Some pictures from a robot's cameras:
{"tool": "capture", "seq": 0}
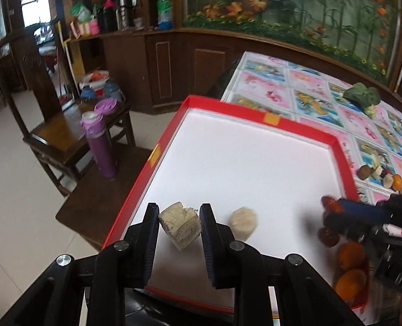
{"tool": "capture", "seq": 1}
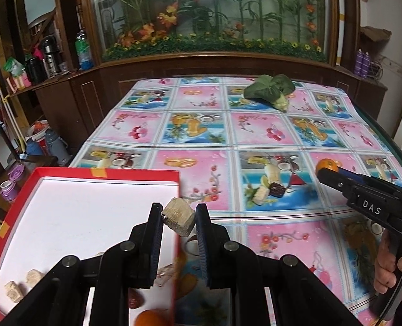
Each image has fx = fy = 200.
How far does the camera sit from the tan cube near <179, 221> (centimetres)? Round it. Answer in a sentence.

The distance from the camera to the tan cube near <179, 221> comes out to 11 cm.

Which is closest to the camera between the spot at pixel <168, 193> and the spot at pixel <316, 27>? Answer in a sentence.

Of the spot at pixel <168, 193> and the spot at pixel <316, 27>, the lower depth value goes to the spot at pixel <168, 193>.

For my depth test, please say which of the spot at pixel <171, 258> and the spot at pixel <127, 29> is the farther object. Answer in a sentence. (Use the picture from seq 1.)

Seen from the camera, of the spot at pixel <171, 258> and the spot at pixel <127, 29> the further one is the spot at pixel <127, 29>.

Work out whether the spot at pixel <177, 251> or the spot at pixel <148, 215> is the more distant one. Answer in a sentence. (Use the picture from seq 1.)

Of the pair the spot at pixel <177, 251> and the spot at pixel <148, 215>, the one farther out is the spot at pixel <148, 215>.

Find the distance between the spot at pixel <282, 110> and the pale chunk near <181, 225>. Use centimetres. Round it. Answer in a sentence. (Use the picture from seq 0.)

Taking depth into account, the spot at pixel <282, 110> and the pale chunk near <181, 225> are 35 cm apart.

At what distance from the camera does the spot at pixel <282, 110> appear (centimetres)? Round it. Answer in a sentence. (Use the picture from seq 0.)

The z-distance from the camera to the spot at pixel <282, 110> is 37 cm.

